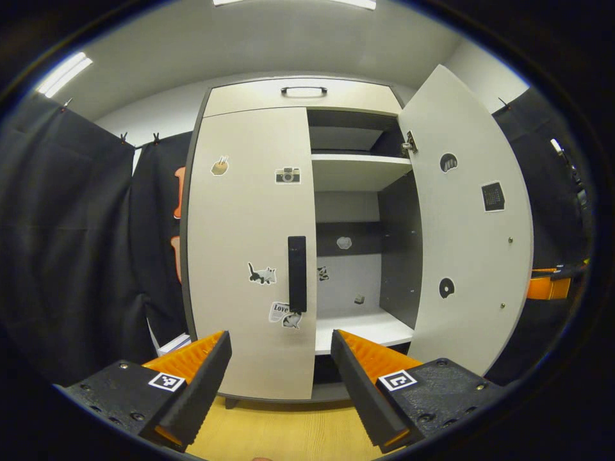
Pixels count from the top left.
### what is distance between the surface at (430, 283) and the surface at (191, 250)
50.0 cm

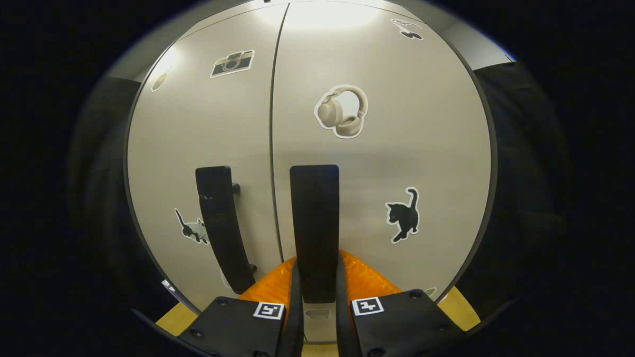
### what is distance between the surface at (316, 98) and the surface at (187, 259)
29.7 cm

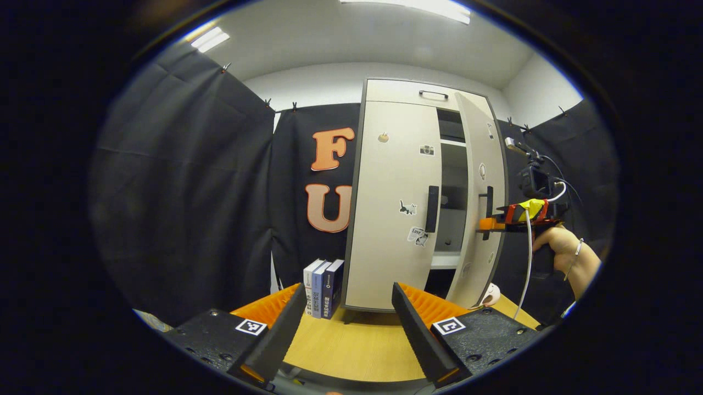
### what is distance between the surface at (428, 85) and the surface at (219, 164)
104.1 cm

